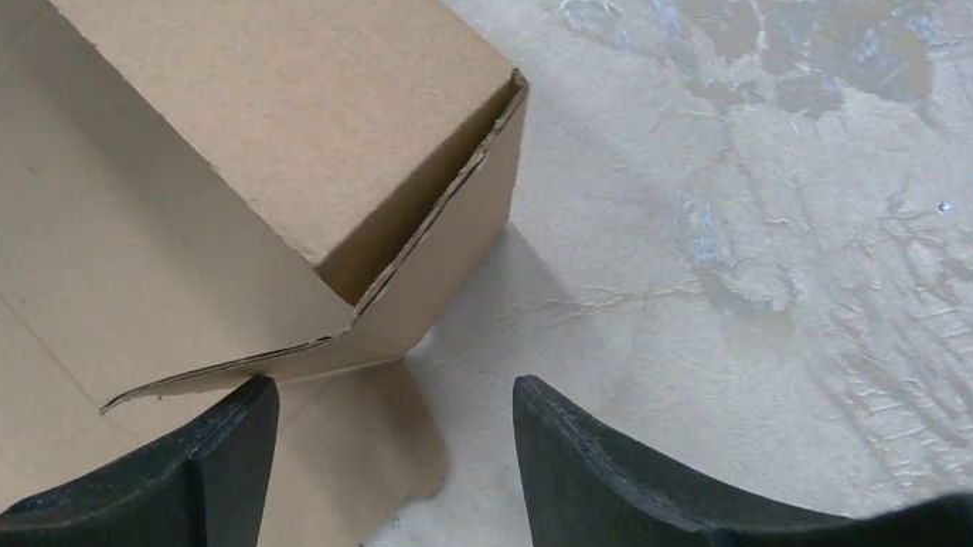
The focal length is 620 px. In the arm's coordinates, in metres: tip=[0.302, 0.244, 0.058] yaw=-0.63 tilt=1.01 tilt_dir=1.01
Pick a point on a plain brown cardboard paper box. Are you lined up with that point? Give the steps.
Plain brown cardboard paper box: at (186, 207)
Where the gripper would land, going straight down: (411, 388)
Offset right in the image ≈ -0.077 m
Offset up in the image ≈ 0.061 m
Image right, in the arm's axes = (cos(yaw), sin(yaw)) = (cos(-0.63), sin(-0.63)) = (0.808, -0.589)
Image up, in the arm's axes = (-sin(yaw), cos(yaw)) = (0.589, 0.808)
Move = offset right × image right + offset up × image up = -0.077 × (0.808, -0.589) + 0.061 × (0.589, 0.808) = (-0.026, 0.095) m
Target = tip + move = (0.302, 0.244) + (-0.026, 0.095) = (0.276, 0.339) m
Distance to move = √((-0.026)² + 0.095²) = 0.098 m
Lined up (within 0.02 m)? 0.098 ≥ 0.02, so no
